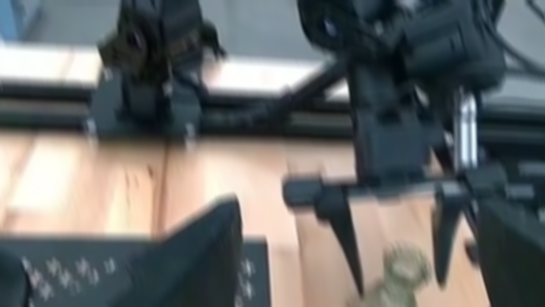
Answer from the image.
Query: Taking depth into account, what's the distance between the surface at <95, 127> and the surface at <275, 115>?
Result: 20cm
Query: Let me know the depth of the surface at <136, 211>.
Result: 53cm
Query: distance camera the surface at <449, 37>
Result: 39cm
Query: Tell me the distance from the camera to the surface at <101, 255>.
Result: 32cm
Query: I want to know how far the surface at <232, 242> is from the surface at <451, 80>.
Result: 34cm
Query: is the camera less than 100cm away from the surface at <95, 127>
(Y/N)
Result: Y
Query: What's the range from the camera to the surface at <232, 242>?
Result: 10cm
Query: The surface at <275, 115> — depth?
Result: 62cm
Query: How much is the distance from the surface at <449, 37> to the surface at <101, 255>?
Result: 29cm
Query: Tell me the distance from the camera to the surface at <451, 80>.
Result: 40cm
